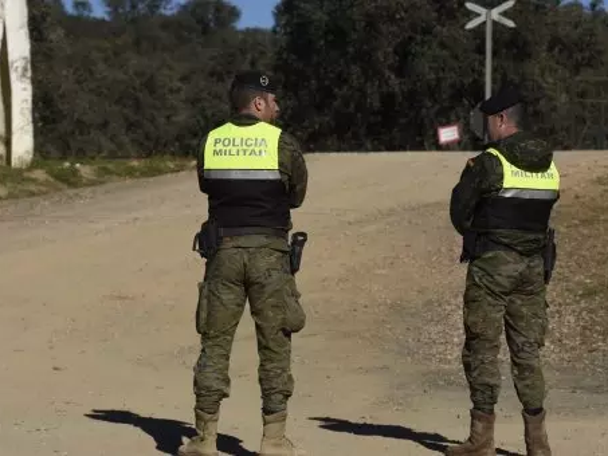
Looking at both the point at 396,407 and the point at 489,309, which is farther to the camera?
the point at 396,407

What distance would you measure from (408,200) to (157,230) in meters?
3.17

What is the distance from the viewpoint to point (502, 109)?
7.33m

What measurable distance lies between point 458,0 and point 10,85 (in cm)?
2561

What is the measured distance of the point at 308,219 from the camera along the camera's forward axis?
53.9 ft

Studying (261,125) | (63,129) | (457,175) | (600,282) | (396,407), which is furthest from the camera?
(63,129)

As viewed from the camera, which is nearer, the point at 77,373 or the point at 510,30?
the point at 77,373

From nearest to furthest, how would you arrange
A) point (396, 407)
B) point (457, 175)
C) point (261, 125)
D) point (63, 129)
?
point (261, 125), point (396, 407), point (457, 175), point (63, 129)

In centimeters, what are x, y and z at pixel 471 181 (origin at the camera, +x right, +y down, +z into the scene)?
(81, -22, 729)

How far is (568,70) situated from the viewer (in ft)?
153

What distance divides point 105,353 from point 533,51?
35.4 m

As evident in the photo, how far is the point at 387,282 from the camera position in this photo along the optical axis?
13.4m

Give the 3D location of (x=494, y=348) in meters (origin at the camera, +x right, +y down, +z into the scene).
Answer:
(0.92, 0.58, 7.31)

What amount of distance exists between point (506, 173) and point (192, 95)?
173ft

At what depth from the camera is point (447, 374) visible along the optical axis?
10314mm

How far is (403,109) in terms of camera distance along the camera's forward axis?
45.6 meters

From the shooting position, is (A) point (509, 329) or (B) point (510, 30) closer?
(A) point (509, 329)

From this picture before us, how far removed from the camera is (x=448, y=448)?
24.5 ft

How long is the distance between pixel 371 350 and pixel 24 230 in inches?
248

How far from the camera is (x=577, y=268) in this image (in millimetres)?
13410

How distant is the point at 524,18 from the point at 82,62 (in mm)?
17096

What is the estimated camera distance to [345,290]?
43.4 feet

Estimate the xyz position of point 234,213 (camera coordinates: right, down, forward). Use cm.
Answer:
(-33, -7, 723)
